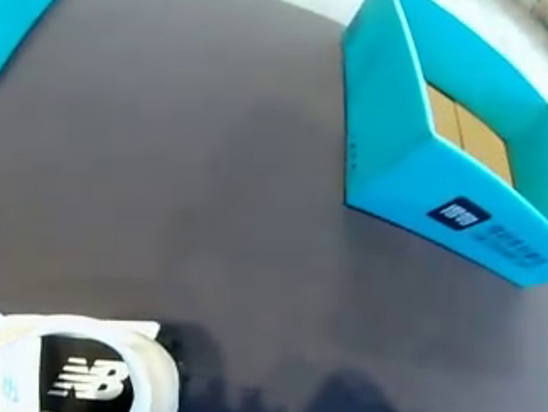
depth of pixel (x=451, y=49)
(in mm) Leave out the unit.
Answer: 465
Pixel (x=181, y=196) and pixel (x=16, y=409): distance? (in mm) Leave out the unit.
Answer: 222
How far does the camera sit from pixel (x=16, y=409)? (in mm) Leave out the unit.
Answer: 134
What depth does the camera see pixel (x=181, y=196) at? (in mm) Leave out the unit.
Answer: 313
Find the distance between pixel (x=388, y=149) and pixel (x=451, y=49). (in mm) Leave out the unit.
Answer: 306
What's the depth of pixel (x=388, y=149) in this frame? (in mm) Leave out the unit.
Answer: 313
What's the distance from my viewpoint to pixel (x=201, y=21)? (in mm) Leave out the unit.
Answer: 419
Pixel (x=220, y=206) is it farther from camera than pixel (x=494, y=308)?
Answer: no
